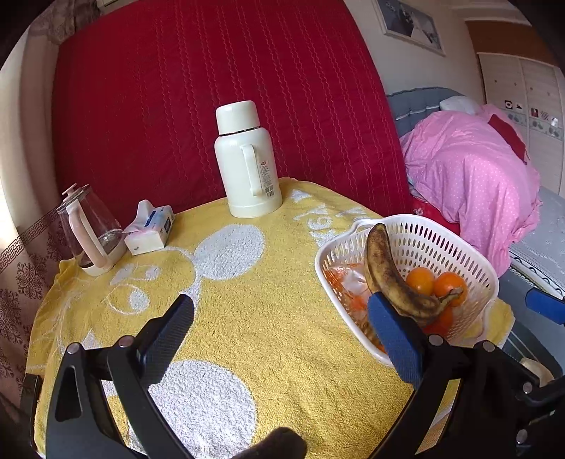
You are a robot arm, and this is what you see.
What's the depth of the tissue pack near column 150, row 233 in this frame? Measure in cm. Answer: approx. 39 cm
Determine whether the cream thermos near column 247, row 162 or the brown-spotted banana near column 385, row 272 is closer to the camera. Answer: the brown-spotted banana
how far away is the plastic bag near column 348, row 282 from the cream thermos near column 247, row 162
Measure in cm. Answer: approx. 28 cm
how far is the brown-spotted banana near column 385, row 272 from the tissue pack near column 150, row 233 in real life
Measure in cm. Answer: approx. 42 cm
In this photo, does the plastic bag near column 348, row 282 lie less than 40 cm from the point the shot was taken from? Yes or no? Answer: yes
Estimate the camera's range to the spot at column 403, row 284. Measure in cm. Answer: approx. 16 cm
distance from camera to the spot at column 401, row 116? Measure in cm. Answer: approx. 115 cm
How much farther into the scene does the spot at column 205, row 245 lie than the spot at column 223, row 388? Measure in cm. Answer: approx. 23 cm
